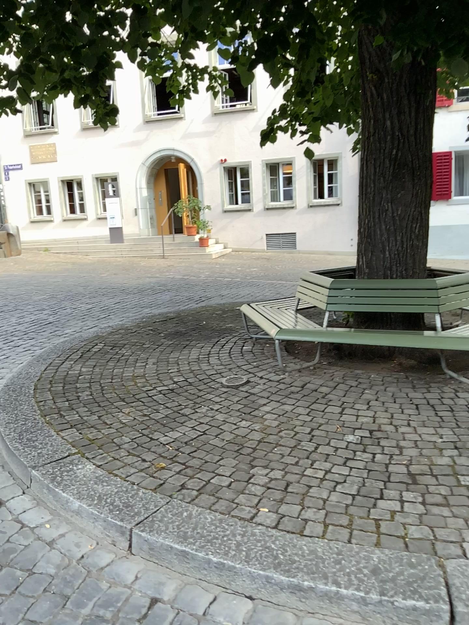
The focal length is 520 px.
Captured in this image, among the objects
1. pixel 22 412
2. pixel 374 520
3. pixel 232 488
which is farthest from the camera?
pixel 22 412

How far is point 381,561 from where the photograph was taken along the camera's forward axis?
1.91 metres

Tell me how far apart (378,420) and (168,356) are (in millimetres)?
2258

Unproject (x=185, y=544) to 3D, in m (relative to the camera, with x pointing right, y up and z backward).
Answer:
(-0.20, -0.93, -2.07)

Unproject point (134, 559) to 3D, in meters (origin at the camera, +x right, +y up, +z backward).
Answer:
(-0.41, -1.01, -2.11)

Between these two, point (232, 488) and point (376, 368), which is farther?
point (376, 368)

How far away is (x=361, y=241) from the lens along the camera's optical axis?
466cm

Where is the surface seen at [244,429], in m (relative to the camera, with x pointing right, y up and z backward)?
(0.05, -0.73, -3.17)

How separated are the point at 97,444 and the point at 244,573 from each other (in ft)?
4.47

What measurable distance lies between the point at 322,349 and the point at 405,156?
1801 mm

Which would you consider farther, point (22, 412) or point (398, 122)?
point (398, 122)

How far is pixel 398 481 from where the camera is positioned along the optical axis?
2500 mm

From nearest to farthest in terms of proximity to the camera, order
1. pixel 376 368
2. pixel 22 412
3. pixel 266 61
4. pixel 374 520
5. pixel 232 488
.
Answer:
pixel 374 520
pixel 232 488
pixel 22 412
pixel 376 368
pixel 266 61

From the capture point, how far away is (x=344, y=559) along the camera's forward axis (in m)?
1.93

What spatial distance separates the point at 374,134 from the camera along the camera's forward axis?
4406mm

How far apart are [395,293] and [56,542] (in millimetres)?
3032

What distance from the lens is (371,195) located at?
14.7ft

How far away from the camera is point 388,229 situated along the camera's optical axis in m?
4.47

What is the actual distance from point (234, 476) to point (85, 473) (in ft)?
2.50

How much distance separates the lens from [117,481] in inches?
101

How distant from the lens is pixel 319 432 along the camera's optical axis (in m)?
3.08

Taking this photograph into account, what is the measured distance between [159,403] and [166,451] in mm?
825
